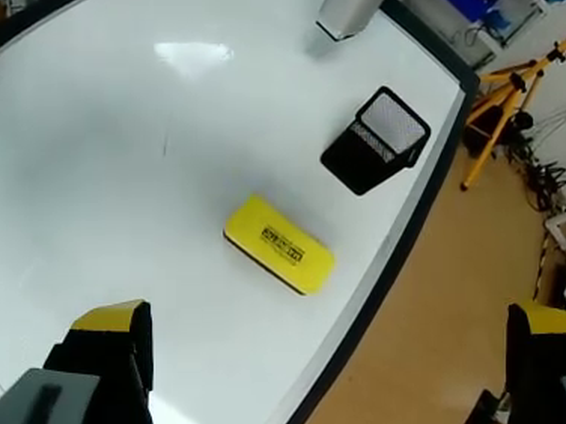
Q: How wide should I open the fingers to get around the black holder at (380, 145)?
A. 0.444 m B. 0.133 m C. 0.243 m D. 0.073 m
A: D
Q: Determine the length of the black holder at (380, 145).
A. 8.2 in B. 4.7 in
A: B
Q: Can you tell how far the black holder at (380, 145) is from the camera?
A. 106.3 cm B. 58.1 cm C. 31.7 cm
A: C
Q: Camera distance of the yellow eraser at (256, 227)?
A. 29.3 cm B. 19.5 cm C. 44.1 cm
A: A
